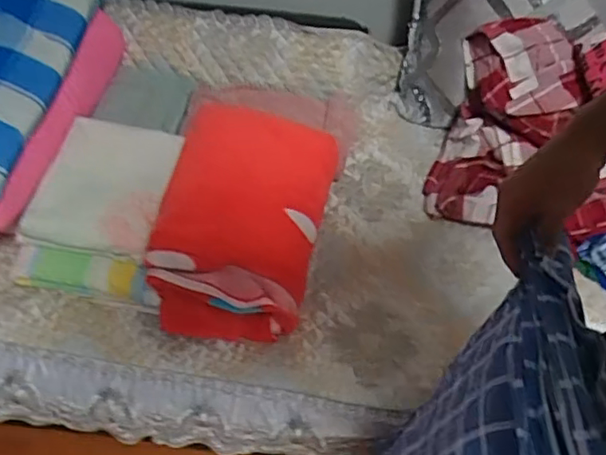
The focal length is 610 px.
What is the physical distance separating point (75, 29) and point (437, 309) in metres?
0.82

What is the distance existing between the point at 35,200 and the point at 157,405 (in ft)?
1.29

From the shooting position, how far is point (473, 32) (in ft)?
3.83

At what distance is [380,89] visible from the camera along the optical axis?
1.32 metres

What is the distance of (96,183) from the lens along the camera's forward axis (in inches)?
41.00

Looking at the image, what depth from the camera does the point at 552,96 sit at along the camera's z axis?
111.0 cm

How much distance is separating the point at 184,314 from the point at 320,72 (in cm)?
59.0

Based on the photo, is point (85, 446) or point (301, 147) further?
point (85, 446)

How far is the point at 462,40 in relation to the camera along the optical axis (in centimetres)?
116.5

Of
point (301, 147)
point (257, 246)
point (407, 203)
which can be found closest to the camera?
point (257, 246)

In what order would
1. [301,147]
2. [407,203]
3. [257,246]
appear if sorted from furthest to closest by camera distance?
1. [407,203]
2. [301,147]
3. [257,246]

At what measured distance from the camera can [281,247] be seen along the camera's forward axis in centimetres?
99.4

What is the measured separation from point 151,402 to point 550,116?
853 millimetres

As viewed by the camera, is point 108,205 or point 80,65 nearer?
point 108,205

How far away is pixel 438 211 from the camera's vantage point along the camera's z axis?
3.875 feet

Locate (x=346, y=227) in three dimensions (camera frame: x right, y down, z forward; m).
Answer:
(0.081, -0.001, 1.153)

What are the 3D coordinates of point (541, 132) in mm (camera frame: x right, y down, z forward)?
(437, -173, 1128)

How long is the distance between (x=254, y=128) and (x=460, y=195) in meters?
0.42

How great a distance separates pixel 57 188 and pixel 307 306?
46.6 cm

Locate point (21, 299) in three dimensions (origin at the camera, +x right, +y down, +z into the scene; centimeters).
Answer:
(-47.4, 12.1, 102.5)

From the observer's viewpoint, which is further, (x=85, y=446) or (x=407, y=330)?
(x=85, y=446)

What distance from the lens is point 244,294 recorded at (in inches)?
37.24

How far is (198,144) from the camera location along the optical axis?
0.97 meters
